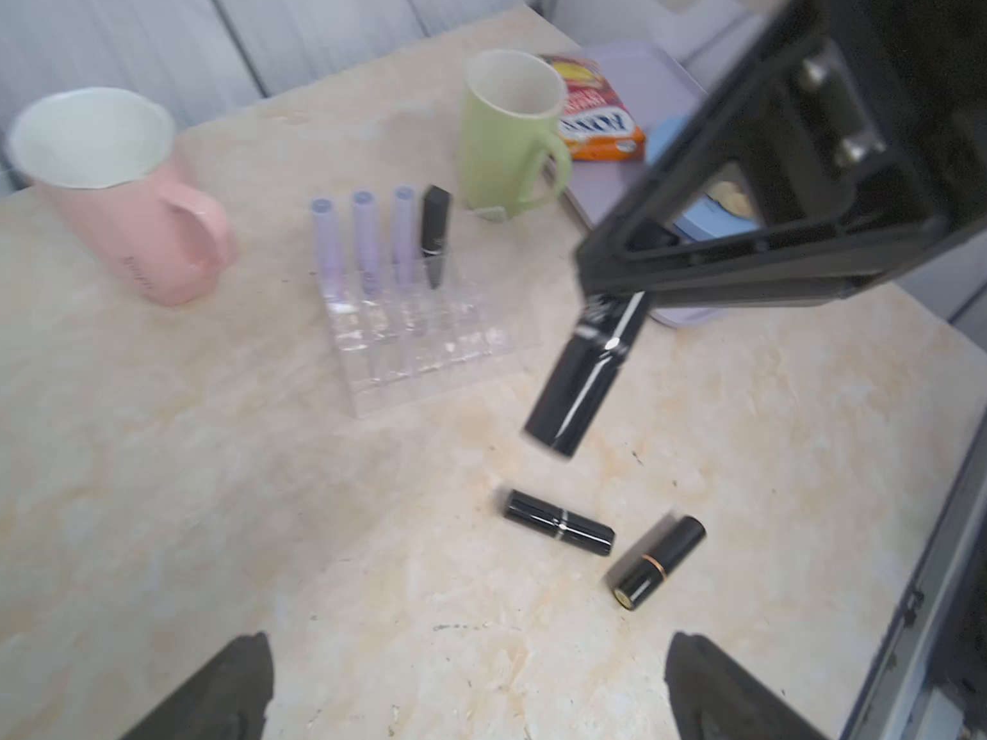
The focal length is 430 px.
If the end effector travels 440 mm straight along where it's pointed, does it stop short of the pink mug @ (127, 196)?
nope
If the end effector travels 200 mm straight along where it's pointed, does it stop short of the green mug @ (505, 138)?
yep
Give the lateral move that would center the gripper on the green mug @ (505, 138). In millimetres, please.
right: 39 mm
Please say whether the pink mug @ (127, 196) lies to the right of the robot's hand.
nope
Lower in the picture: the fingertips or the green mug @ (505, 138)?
the fingertips
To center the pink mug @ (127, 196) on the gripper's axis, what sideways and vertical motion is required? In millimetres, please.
left: 185 mm; up: 76 mm
